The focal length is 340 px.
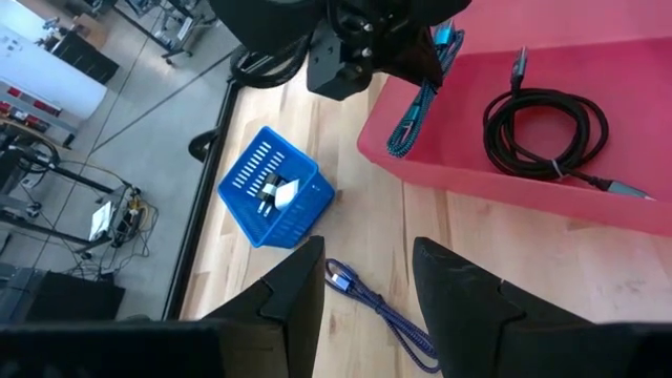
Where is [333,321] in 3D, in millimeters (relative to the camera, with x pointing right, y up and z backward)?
(-5, -129, -338)

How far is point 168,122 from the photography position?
10.926ft

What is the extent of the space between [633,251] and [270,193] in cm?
35.8

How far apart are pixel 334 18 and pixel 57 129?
5752 mm

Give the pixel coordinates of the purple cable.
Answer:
(383, 309)

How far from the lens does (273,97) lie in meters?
0.608

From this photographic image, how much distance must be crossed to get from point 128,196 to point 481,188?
3.254 m

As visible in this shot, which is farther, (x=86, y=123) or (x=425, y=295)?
(x=86, y=123)

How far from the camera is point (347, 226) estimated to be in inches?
15.00

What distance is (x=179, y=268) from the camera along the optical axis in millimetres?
516

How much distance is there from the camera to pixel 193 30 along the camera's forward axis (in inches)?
151.48

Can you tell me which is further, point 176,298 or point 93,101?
point 93,101

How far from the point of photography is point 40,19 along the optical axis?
426.4 centimetres

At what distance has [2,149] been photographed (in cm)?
229.1

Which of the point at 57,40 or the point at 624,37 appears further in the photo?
the point at 57,40

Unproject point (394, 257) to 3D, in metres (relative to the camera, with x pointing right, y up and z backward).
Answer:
(0.054, -0.064, -0.330)

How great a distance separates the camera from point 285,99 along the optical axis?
0.584m

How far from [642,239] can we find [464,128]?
17.1 centimetres
